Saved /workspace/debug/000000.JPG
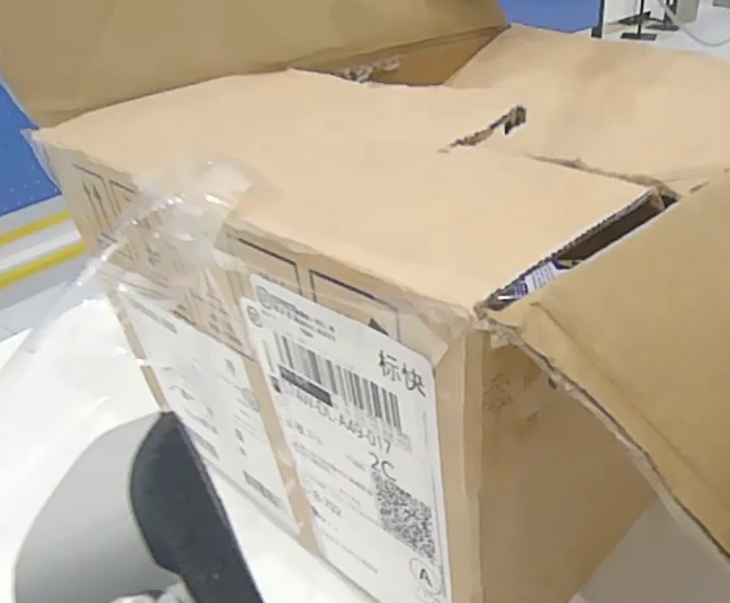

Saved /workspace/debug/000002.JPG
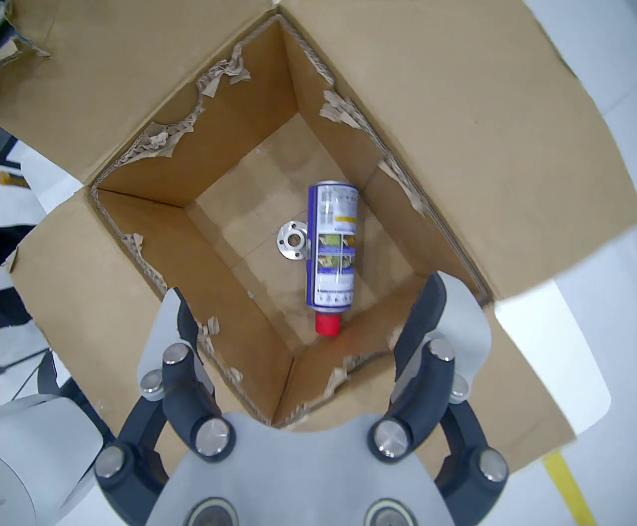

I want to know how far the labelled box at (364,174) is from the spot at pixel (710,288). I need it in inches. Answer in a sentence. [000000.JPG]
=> The labelled box at (364,174) and the spot at pixel (710,288) sit about 4.3 inches from each other.
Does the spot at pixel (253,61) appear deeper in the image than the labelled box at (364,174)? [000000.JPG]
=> Yep
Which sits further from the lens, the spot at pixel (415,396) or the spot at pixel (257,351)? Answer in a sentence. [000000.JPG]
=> For the spot at pixel (257,351) versus the spot at pixel (415,396), the deeper object is the spot at pixel (257,351).
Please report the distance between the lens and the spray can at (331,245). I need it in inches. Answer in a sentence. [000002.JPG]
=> The image puts the spray can at (331,245) at a depth of 11.6 inches.
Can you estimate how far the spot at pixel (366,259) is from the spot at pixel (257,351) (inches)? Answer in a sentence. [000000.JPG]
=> The vector from the spot at pixel (257,351) to the spot at pixel (366,259) has a length of 3.0 inches.
